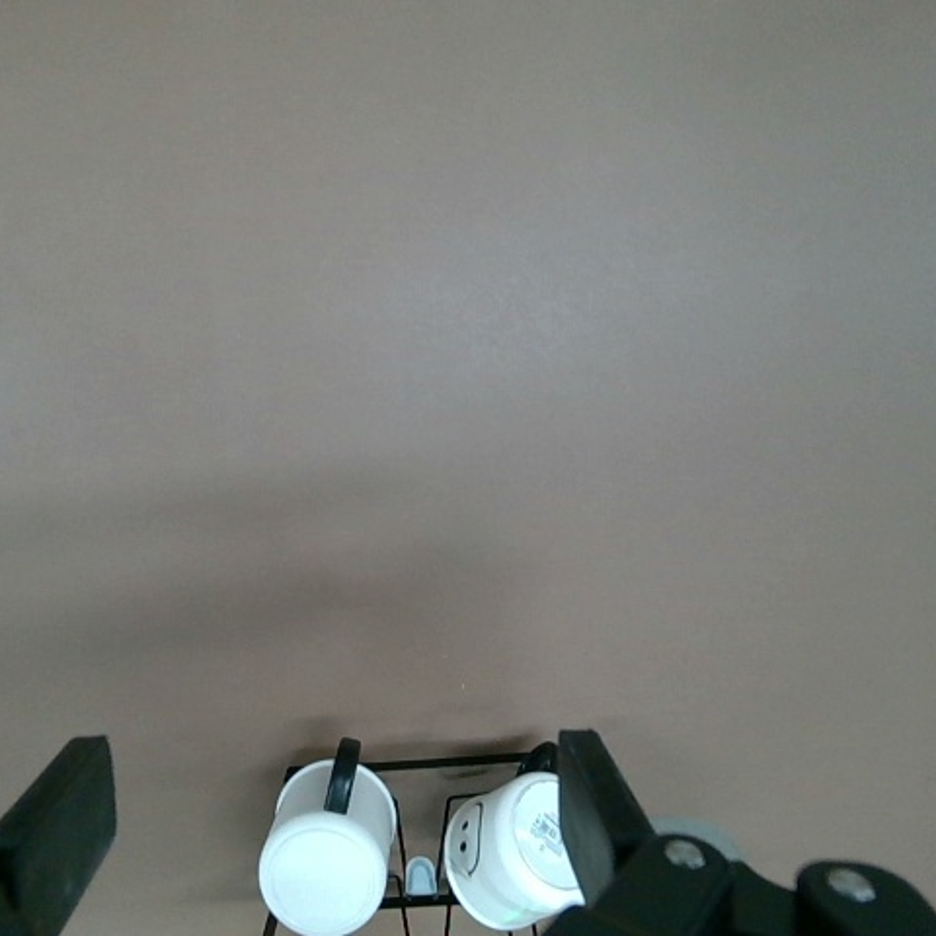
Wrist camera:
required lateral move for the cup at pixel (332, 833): left
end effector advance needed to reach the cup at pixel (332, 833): 312 mm
